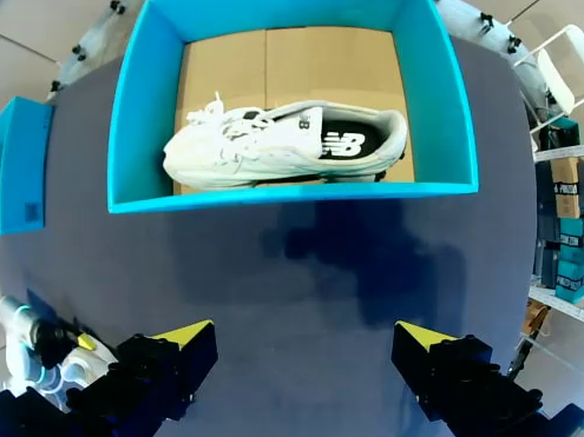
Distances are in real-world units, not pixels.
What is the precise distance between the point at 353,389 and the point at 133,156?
1.578ft

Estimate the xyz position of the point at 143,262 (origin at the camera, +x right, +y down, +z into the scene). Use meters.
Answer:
(-0.246, 0.067, 0.352)

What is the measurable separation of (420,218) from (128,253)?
472 millimetres

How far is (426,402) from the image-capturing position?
6.7 cm

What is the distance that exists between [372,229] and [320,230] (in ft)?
0.24

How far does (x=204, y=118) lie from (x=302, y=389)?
0.43 m

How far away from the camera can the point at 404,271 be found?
33.6cm

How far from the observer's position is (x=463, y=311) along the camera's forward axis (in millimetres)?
334

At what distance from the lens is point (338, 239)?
33.8 cm

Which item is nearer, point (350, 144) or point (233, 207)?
point (350, 144)

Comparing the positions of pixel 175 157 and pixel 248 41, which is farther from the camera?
pixel 248 41

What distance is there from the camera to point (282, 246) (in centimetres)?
34.1

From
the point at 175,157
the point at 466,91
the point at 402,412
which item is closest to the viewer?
the point at 175,157

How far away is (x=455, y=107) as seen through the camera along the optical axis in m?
0.20

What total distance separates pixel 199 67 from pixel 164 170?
0.585 feet

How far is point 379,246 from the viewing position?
336mm

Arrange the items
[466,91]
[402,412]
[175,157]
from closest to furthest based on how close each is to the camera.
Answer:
[175,157] → [466,91] → [402,412]

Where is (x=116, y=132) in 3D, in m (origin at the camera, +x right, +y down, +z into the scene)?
(-0.188, -0.095, 0.205)

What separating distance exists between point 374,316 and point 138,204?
344mm

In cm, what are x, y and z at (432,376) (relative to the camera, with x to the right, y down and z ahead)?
(5.3, 5.9, 6.9)

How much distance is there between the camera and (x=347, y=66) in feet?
1.06

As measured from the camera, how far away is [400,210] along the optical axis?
0.33 m
